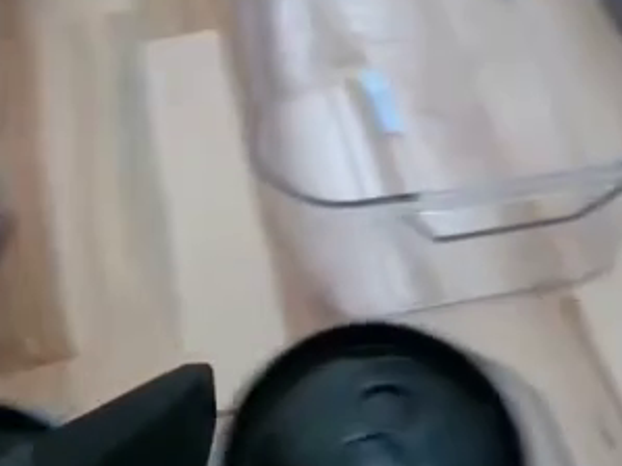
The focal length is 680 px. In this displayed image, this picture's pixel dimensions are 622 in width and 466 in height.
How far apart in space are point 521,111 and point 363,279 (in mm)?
134

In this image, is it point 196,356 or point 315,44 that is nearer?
point 196,356

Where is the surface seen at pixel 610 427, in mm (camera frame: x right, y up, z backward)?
(124, -81, -264)

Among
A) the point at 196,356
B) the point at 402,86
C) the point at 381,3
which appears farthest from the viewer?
the point at 381,3

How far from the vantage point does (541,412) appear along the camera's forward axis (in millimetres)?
270

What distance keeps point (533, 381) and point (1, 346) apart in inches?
9.19

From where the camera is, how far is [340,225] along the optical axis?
1.077 ft

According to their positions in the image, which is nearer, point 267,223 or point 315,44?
point 267,223

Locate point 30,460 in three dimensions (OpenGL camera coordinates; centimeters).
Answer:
(-2.9, -2.4, -7.3)

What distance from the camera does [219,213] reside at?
0.34 meters

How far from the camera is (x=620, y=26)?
39.0cm

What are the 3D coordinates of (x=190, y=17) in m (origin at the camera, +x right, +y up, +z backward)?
(-0.069, 0.126, -0.415)

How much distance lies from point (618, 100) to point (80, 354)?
0.993ft

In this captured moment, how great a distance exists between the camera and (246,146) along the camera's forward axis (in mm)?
359

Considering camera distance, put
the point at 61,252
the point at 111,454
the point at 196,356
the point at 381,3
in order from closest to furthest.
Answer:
the point at 111,454, the point at 196,356, the point at 61,252, the point at 381,3

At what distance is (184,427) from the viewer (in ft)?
0.30

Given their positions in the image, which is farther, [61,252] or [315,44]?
[315,44]

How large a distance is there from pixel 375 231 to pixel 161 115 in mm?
136

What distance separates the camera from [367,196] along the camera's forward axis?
33.6cm

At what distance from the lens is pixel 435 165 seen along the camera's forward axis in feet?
1.13

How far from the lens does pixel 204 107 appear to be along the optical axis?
14.81 inches

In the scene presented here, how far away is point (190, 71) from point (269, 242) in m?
0.12

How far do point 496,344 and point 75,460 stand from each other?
0.796ft
